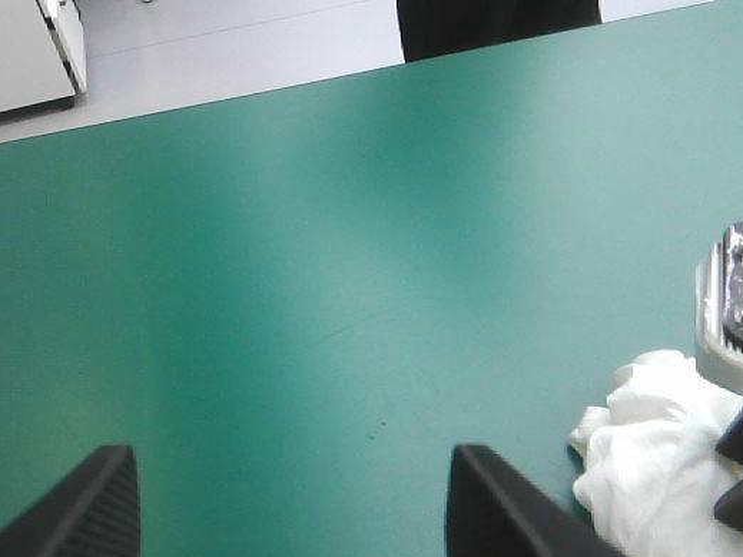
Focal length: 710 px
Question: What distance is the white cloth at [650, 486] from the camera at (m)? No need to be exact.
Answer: 0.40

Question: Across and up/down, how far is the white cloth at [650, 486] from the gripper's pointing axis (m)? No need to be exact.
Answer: 0.20 to the right; 0.16 down

